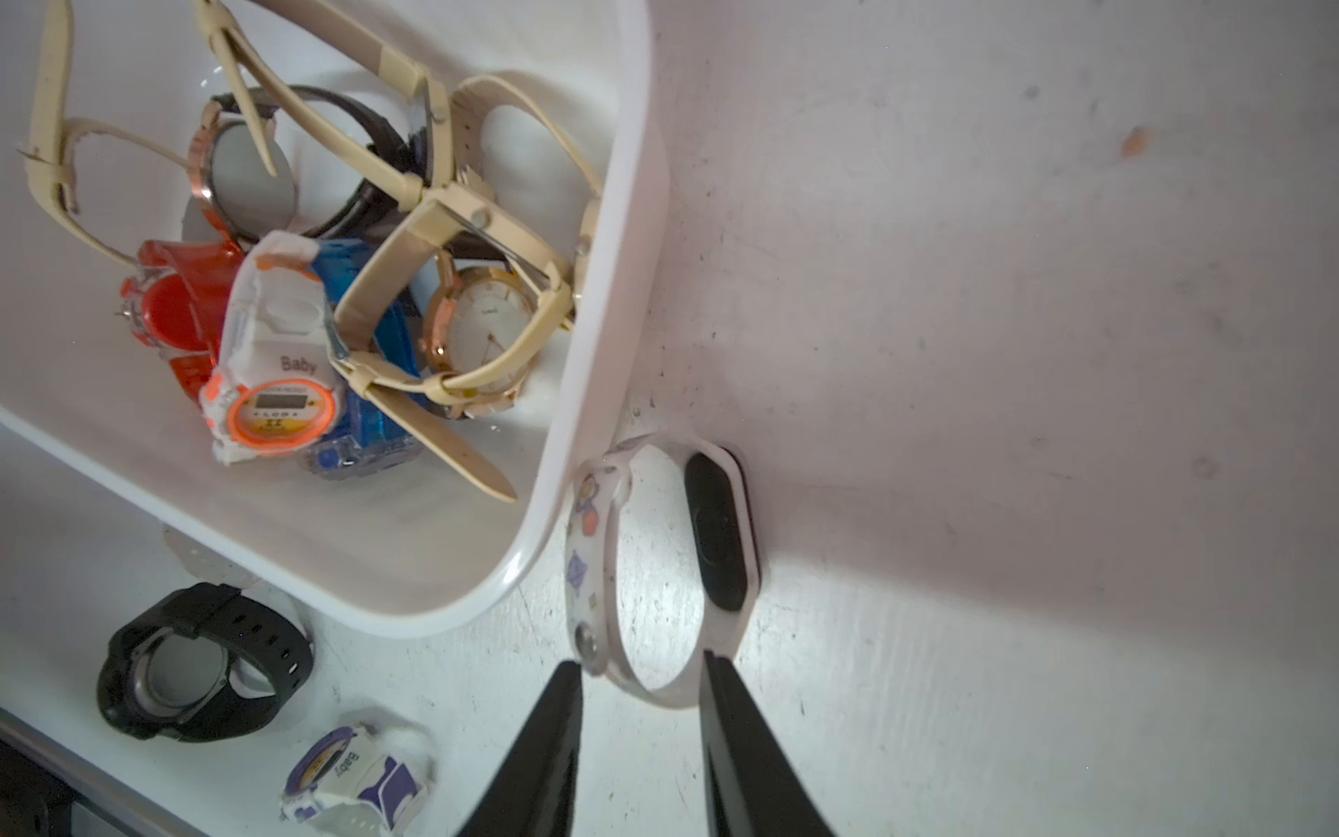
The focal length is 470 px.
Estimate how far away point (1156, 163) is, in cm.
11.6
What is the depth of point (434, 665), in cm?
19.2
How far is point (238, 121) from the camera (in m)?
0.170
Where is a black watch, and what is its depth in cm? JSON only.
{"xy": [164, 678], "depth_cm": 20.2}
